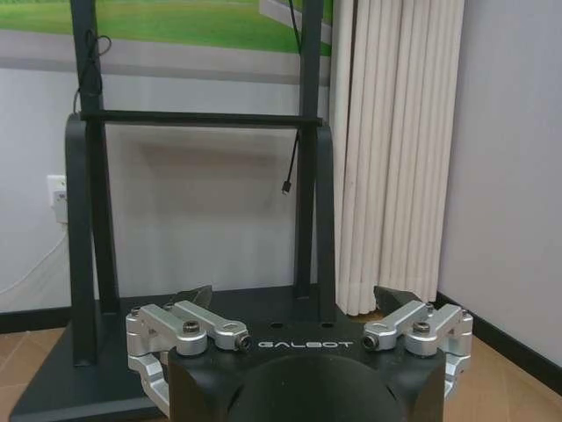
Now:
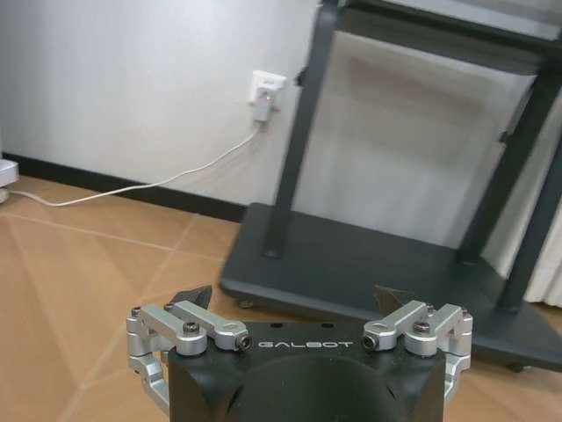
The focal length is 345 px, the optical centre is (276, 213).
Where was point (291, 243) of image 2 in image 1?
[115, 340]
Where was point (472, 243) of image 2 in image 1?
[300, 280]
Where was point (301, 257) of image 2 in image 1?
[123, 352]
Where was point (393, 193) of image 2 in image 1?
[226, 252]
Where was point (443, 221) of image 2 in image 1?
[280, 263]
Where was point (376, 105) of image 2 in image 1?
[179, 179]
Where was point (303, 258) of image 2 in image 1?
[125, 354]
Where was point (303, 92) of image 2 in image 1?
[68, 200]
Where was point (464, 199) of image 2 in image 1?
[291, 238]
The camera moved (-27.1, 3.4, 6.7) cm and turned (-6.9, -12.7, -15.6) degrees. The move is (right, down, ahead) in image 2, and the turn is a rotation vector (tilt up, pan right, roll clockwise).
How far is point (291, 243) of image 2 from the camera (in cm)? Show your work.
In image 1: (115, 340)
Lens distortion: small
With the camera's turn undone = (115, 340) rotated by (6.9, 12.7, 15.6) degrees = (184, 254)
Shift in x = 184 - 291 = -107 px
Pixels from centre = 184 - 276 = -92 px
Depth = (focal length * move right - pixels from centre * move ahead) / shift = (345 * (-27.1) - (-92) * 6.7) / (-107) = (-9349.5 - (-616.4)) / (-107) = -8733.1 / (-107) = 81.6 cm
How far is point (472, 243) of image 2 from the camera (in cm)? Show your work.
In image 1: (300, 280)
Lens distortion: small
With the camera's turn undone = (300, 280) rotated by (6.9, 12.7, 15.6) degrees = (363, 254)
Shift in x = 363 - 472 = -109 px
Pixels from centre = 363 - 276 = 87 px
Depth = (focal length * move right - pixels from centre * move ahead) / shift = (345 * (-27.1) - 87 * 6.7) / (-109) = (-9349.5 - 582.9) / (-109) = -9932.4 / (-109) = 91.1 cm
